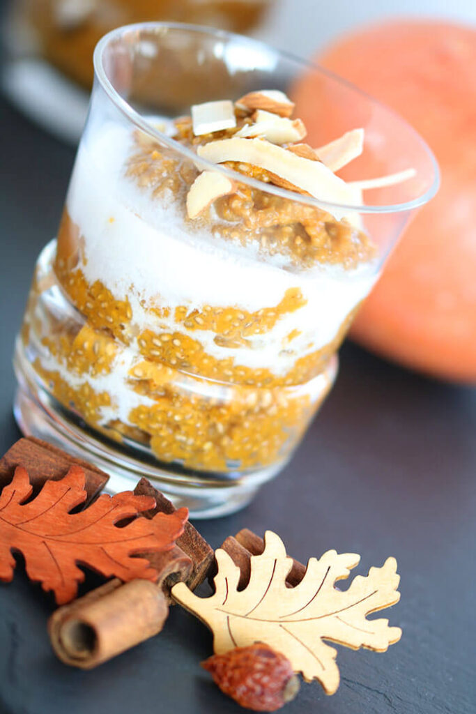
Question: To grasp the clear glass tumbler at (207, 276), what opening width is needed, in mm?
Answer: 68 millimetres.

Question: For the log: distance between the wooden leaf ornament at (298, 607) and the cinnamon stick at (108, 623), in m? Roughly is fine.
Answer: 0.04 metres.

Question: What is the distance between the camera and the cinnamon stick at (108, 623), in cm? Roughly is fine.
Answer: 23 centimetres.

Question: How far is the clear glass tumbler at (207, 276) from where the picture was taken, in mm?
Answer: 251 millimetres.

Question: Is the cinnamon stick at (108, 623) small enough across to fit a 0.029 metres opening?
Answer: Yes.

